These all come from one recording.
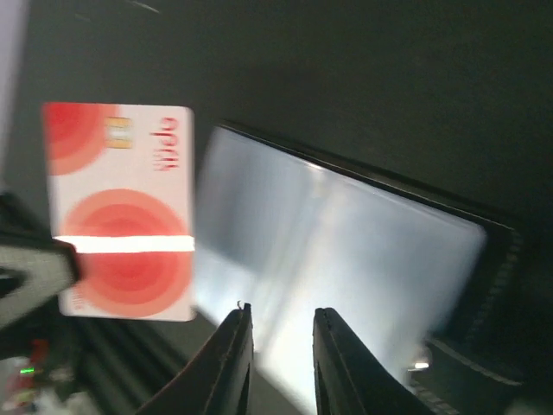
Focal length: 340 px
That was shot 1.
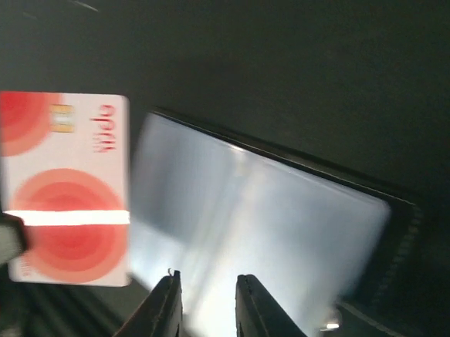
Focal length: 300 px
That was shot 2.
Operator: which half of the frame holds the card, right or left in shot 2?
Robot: left
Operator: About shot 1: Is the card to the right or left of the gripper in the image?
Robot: left
